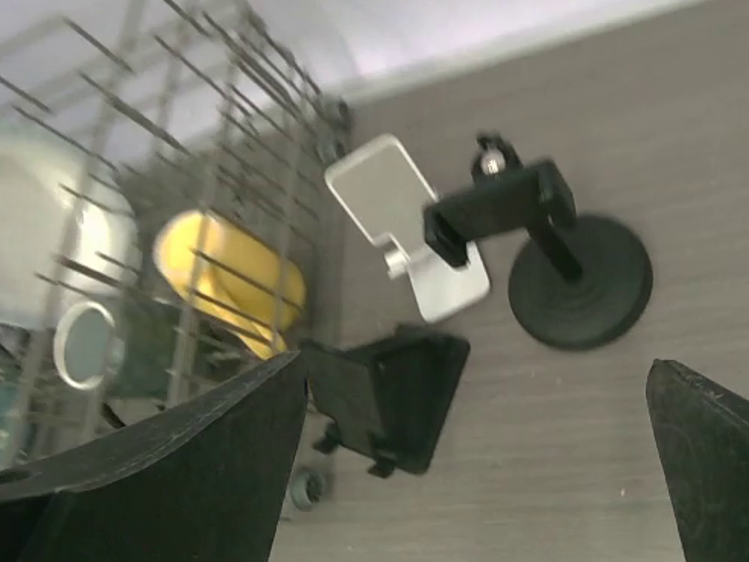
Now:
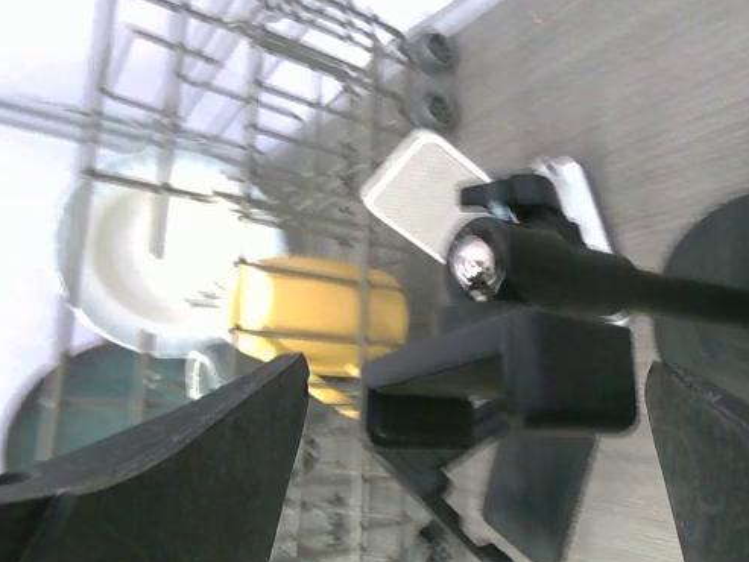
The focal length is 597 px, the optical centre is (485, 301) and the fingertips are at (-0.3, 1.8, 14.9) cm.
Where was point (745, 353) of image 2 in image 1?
[566, 295]
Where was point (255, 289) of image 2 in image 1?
[215, 227]
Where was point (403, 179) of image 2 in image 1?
[362, 168]
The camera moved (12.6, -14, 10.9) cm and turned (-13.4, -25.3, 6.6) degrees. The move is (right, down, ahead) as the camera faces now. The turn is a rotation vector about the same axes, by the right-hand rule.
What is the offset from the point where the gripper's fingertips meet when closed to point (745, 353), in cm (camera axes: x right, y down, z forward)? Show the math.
Match in image 1: (566, 295)
Lens distortion: small
With the camera's turn undone = (566, 295) rotated by (13.4, 25.3, -6.6) degrees = (872, 106)
Disparity in y = 106 - 353 = -247 px
Pixels from centre = 106 - 301 = -195 px
Depth = (focal length * move down - pixels from centre * move ahead) / disparity = (597 * (-14) - (-195) * 10.9) / (-247) = (-8358 - (-2125.5)) / (-247) = -6232.5 / (-247) = 25.2 cm
Right of the camera = (x - centre x) * depth / focal length = (745 - 485) * 25.2 / 597 = 11.0 cm
Down from the camera = (y - centre y) * depth / focal length = (353 - 301) * 25.2 / 597 = 2.2 cm
Offset = (right, down, depth) - fingertips = (11.0, 2.2, 25.2) - (-0.3, 1.8, 14.9) = (11.3, 0.4, 10.3) cm
Is that point where the fingertips would close? no
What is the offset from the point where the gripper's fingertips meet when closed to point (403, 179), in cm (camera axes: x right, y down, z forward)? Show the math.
Match in image 1: (362, 168)
Lens distortion: small
With the camera's turn undone = (362, 168) rotated by (13.4, 25.3, -6.6) degrees = (607, 9)
Disparity in x = 607 - 403 = 204 px
Pixels from centre = 607 - 485 = 122 px
Depth = (focal length * move right - pixels from centre * move ahead) / disparity = (597 * 12.6 - 122 * 10.9) / 204 = (7522.2 - 1329.8) / 204 = 6192.4 / 204 = 30.4 cm
Right of the camera = (x - centre x) * depth / focal length = (403 - 485) * 30.4 / 597 = -4.2 cm
Down from the camera = (y - centre y) * depth / focal length = (179 - 301) * 30.4 / 597 = -6.2 cm
Offset = (right, down, depth) - fingertips = (-4.2, -6.2, 30.4) - (-0.3, 1.8, 14.9) = (-3.9, -8.0, 15.5) cm
Is that point where the fingertips would close? no
